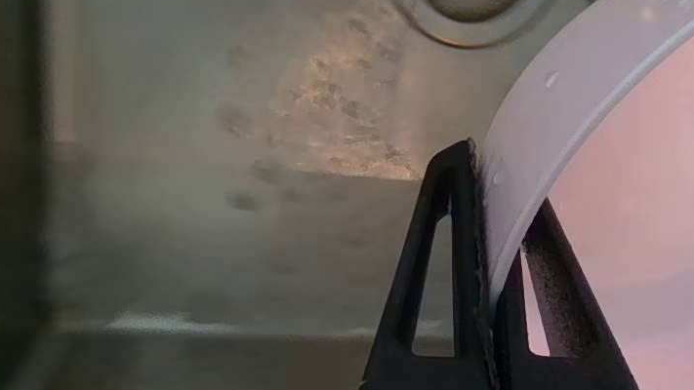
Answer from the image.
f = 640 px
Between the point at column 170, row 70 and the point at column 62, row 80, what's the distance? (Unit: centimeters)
~6.0 cm
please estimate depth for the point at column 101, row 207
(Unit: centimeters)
~40.8 cm
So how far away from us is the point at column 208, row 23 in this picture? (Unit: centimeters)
~38.2 cm
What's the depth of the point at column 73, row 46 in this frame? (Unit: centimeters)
~37.8 cm
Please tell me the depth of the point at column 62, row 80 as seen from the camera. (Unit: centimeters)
~38.3 cm
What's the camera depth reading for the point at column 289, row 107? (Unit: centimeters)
~40.3 cm
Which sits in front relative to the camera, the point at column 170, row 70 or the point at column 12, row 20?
The point at column 12, row 20
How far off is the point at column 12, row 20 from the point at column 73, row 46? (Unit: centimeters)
~4.8 cm
